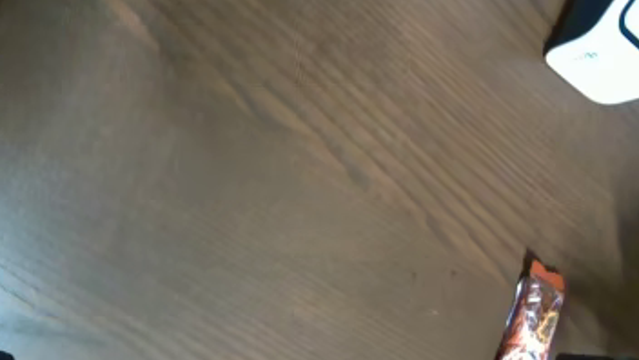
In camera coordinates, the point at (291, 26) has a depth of 0.428 m.
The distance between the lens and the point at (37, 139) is 0.360 m.
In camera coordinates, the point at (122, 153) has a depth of 0.382 m.
